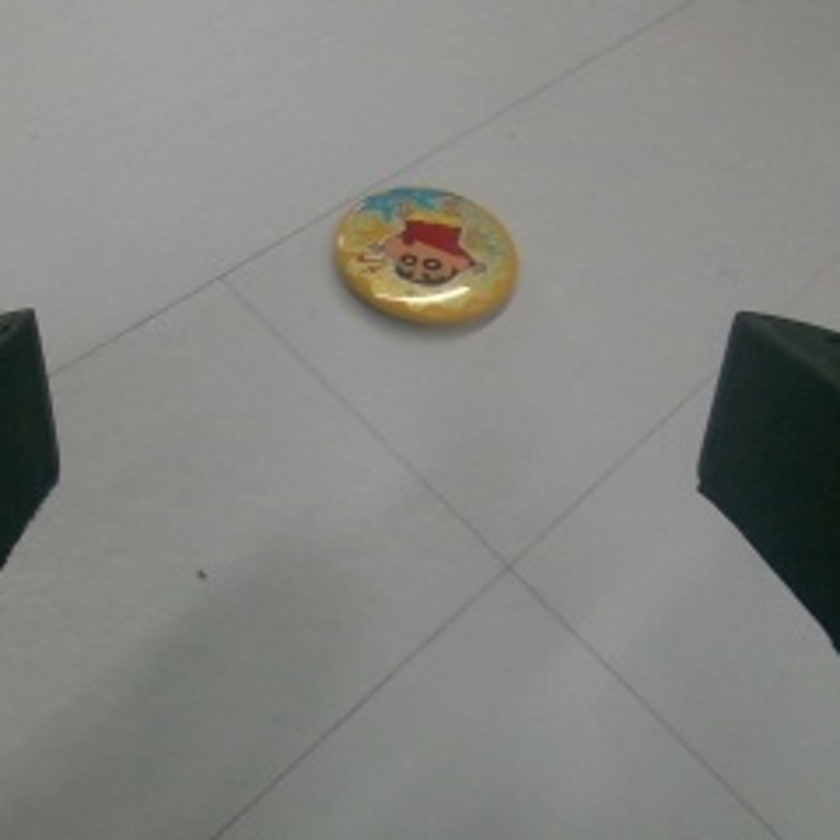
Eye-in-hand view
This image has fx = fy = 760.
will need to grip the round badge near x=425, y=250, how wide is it 4.3 cm
